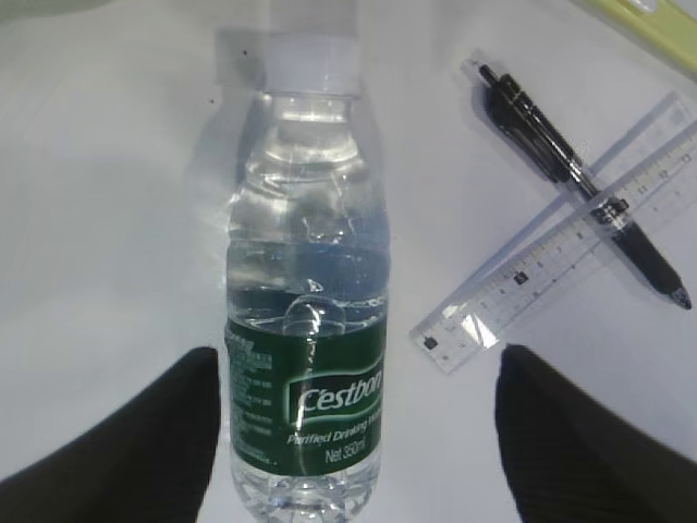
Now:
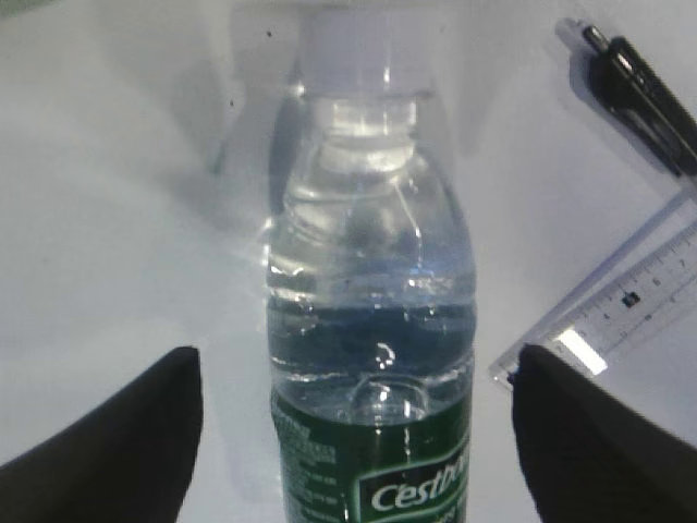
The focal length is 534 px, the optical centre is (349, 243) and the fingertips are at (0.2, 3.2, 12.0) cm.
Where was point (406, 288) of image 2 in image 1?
[336, 233]
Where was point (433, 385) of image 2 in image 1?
[352, 310]
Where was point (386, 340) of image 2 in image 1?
[316, 273]
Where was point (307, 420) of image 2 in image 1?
[252, 334]
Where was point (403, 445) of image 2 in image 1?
[325, 355]
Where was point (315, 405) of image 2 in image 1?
[258, 323]
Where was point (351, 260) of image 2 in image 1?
[294, 208]
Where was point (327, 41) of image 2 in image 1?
[286, 54]
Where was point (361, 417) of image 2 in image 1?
[293, 331]
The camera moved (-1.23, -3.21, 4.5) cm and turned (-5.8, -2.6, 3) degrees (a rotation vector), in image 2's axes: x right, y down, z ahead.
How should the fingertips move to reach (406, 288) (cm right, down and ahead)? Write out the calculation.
Same point in image 1: (336, 233)
Lens distortion: small
Without the rotation = (336, 233) rotated by (5.8, 2.6, -3) degrees = (358, 179)
Parallax in y = 179 - 288 = -109 px
Pixels from centre = 179 - 243 = -64 px
Depth = (focal length × move down - pixels from centre × move ahead) / parallax = (534 × (-3.21) - (-64) × 4.5) / (-109) = (-1714.14 - (-288)) / (-109) = -1426.14 / (-109) = 13.1 cm
Right of the camera = (x - centre x) × depth / focal length = (406 - 349) × 13.1 / 534 = 1.4 cm
Down from the camera = (y - centre y) × depth / focal length = (288 - 243) × 13.1 / 534 = 1.1 cm
Offset = (right, down, depth) - fingertips = (1.4, 1.1, 13.1) - (0.2, 3.2, 12.0) = (1.2, -2.1, 1.1) cm
If I closed now, would that point be between the fingertips? no
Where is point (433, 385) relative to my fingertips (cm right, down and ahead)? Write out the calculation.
Same point in image 1: (352, 310)
Lens distortion: small
Without the rotation = (352, 310) rotated by (5.8, 2.6, -3) degrees = (378, 255)
Parallax in y = 255 - 385 = -130 px
Pixels from centre = 255 - 243 = 12 px
Depth = (focal length × move down - pixels from centre × move ahead) / parallax = (534 × (-3.21) - 12 × 4.5) / (-130) = (-1714.14 - 54) / (-130) = -1768.14 / (-130) = 13.6 cm
Right of the camera = (x - centre x) × depth / focal length = (433 - 349) × 13.6 / 534 = 2.1 cm
Down from the camera = (y - centre y) × depth / focal length = (385 - 243) × 13.6 / 534 = 3.6 cm
Offset = (right, down, depth) - fingertips = (2.1, 3.6, 13.6) - (0.2, 3.2, 12.0) = (1.9, 0.4, 1.6) cm
If I closed now, would that point be between the fingertips? maybe
